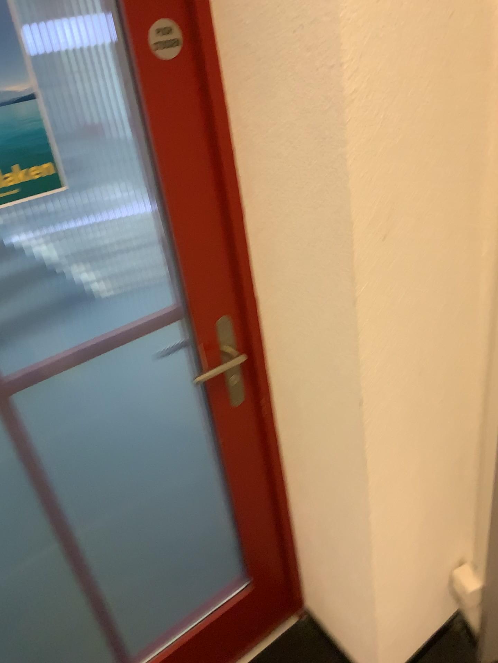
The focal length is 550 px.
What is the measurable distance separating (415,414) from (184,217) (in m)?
0.60

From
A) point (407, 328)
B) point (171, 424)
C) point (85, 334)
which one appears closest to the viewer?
point (407, 328)

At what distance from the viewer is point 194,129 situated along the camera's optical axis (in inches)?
38.4

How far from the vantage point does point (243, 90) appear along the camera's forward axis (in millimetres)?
902

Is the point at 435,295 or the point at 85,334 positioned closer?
the point at 435,295

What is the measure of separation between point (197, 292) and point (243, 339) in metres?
0.17

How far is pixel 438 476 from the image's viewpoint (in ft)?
4.16

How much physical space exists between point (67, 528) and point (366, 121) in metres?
0.97

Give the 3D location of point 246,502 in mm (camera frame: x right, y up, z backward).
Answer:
(-4, -455, -1407)

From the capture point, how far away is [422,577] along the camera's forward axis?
1392mm

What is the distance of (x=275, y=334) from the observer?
114cm

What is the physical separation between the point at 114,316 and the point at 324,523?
759 mm

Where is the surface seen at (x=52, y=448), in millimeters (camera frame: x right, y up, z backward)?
(-386, -244, -1087)

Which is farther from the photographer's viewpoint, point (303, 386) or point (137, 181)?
point (137, 181)

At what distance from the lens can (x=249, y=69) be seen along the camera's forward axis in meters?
0.87

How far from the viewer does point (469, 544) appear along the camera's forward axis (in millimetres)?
1438

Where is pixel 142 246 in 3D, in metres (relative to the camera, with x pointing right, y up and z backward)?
(-0.41, 0.30, -2.14)

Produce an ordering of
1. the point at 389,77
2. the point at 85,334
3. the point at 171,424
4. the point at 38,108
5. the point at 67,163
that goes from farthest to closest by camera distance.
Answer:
1. the point at 85,334
2. the point at 171,424
3. the point at 67,163
4. the point at 38,108
5. the point at 389,77

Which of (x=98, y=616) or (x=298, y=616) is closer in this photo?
(x=98, y=616)

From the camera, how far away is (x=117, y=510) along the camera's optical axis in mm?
1209

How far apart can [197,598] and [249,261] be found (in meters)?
0.93

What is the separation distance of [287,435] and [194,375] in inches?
11.2

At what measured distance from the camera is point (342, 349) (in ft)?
3.13
